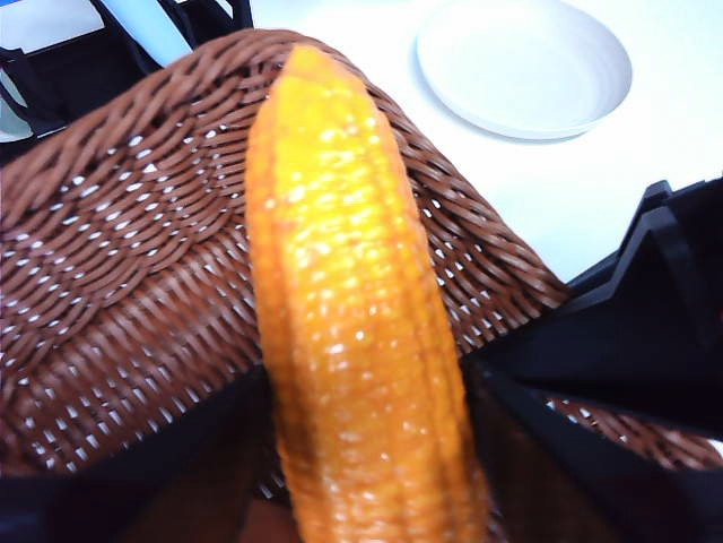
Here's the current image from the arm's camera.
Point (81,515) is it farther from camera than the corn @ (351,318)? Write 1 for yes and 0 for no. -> 0
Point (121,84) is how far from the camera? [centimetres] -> ~45.6 cm.
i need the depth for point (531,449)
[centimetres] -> ~11.4 cm.
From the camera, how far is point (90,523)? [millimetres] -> ~79 mm.
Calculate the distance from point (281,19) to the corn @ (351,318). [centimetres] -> ~50.6 cm.
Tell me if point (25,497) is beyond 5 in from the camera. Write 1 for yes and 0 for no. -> 0
